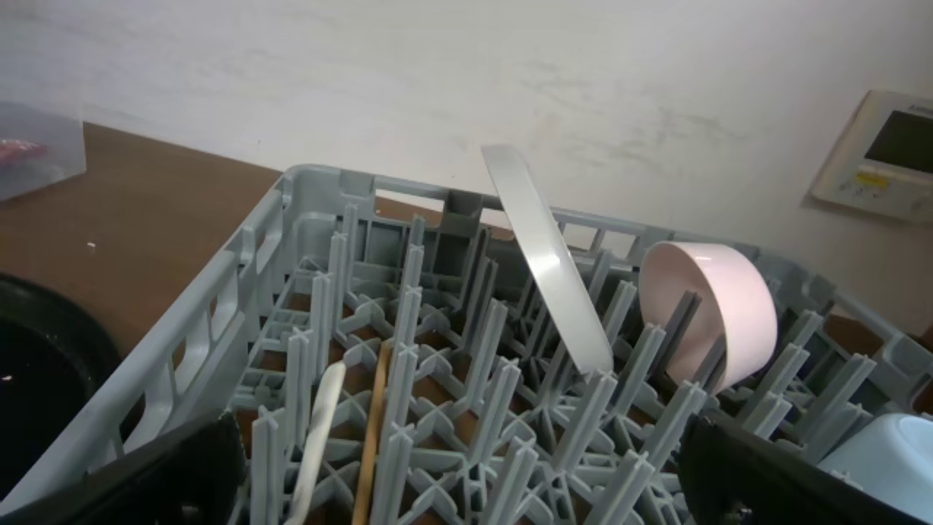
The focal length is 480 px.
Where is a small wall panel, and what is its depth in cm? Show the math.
Position in the image: (875, 146)
Opposite edges: (870, 211), (894, 93)
Size in pixels = sqrt((894 - 870)^2 + (211 - 93)^2) = 120 px
Actual size: about 13.9 cm
Distance = focal length * actual size / size in pixels = 480 * 13.9 / 120 = 55.6 cm
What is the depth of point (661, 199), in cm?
61.3
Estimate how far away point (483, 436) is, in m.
0.276
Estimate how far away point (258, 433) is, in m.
0.196
